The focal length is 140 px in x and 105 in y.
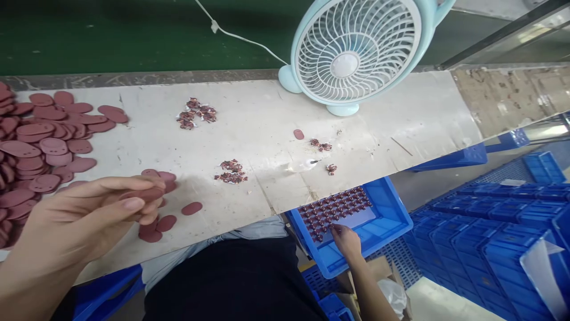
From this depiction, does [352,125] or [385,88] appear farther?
[352,125]

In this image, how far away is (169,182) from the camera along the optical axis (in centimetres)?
25.9

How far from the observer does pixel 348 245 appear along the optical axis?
44.9cm

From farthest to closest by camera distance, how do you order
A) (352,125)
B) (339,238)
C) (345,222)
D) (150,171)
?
(345,222) > (339,238) > (352,125) > (150,171)

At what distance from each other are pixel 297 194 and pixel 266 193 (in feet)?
0.23

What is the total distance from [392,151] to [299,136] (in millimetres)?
304

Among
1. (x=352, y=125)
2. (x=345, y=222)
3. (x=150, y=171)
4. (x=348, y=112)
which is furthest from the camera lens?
(x=345, y=222)

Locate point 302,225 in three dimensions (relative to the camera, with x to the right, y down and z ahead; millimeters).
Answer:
(65, 252, 431)

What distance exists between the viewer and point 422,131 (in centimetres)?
46.7

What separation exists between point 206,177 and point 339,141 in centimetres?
33.5

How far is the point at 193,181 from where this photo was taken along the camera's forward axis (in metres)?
0.27

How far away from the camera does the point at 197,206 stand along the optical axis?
263 millimetres

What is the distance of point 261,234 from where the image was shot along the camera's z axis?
0.38 m

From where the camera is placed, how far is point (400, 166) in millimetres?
416

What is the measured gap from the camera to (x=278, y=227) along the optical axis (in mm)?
430

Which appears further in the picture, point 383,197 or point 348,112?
point 383,197

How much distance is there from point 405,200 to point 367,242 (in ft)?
4.84

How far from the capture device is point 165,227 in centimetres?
24.8

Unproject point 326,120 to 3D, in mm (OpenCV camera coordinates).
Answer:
(118, -151, 367)

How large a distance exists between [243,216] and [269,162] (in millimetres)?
154

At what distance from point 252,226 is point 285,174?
0.23 metres

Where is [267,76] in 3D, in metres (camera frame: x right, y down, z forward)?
(-0.032, -0.283, 0.340)

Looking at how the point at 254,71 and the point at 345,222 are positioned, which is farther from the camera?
the point at 345,222
